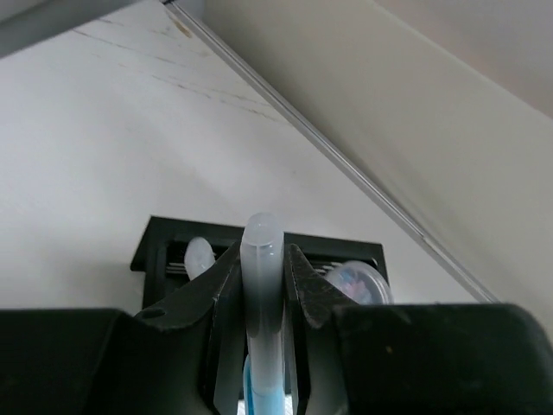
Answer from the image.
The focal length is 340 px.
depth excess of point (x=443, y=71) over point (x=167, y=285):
0.18 m.
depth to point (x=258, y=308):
0.13 m.
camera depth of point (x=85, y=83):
0.36 m.
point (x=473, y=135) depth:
0.40 m.
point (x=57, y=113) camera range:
0.33 m.
